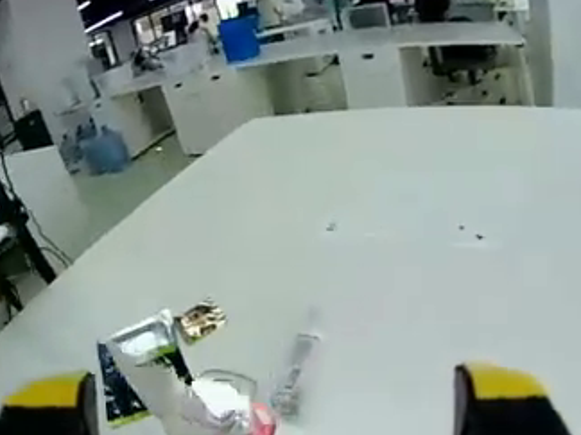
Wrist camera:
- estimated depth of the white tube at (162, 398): 193 millimeters
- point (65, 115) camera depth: 3600 millimeters
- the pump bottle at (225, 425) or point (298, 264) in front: the pump bottle at (225, 425)
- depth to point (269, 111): 2978 millimeters
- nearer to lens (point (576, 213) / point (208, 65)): point (576, 213)
